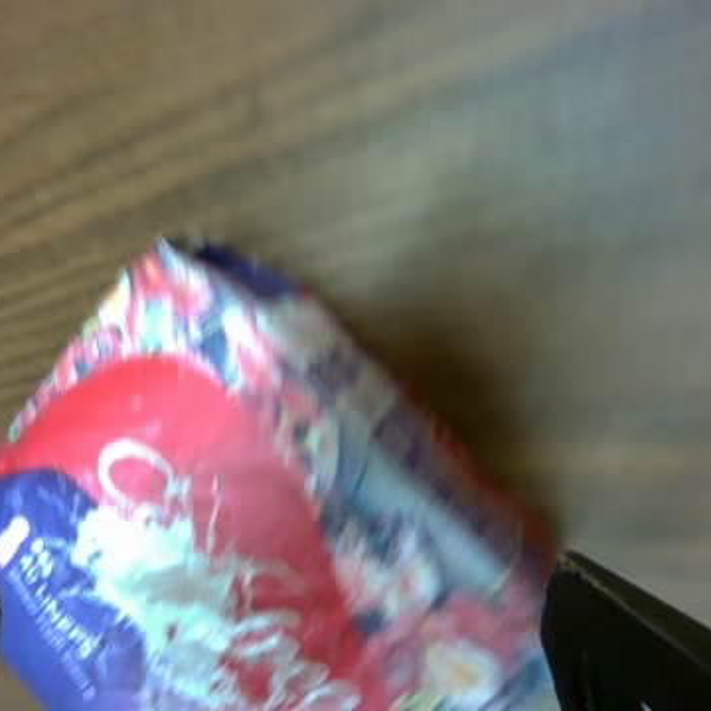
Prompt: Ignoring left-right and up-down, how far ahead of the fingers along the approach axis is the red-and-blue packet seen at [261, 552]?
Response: 3.6 cm

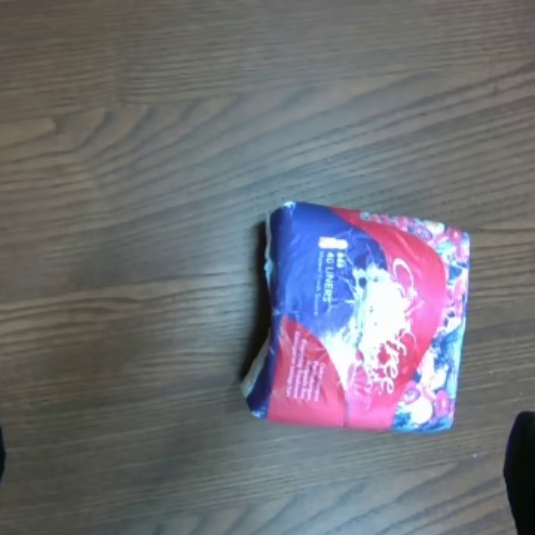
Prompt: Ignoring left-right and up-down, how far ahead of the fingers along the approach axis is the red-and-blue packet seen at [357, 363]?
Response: 15.7 cm

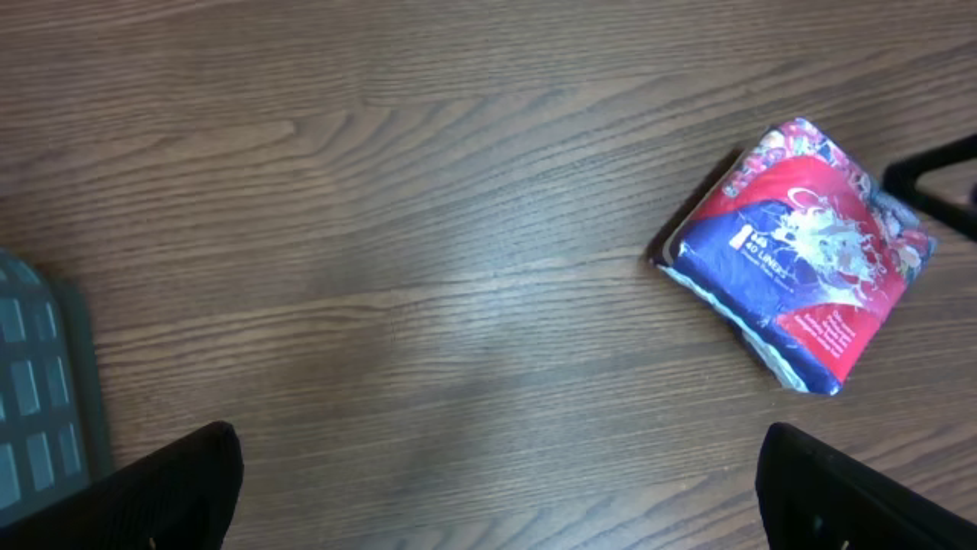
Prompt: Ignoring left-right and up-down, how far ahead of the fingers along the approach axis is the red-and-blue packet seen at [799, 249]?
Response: 20.3 cm

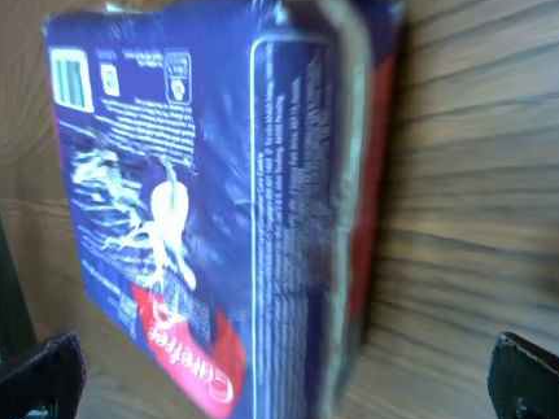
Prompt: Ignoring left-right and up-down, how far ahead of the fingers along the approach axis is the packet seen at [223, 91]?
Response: 2.1 cm

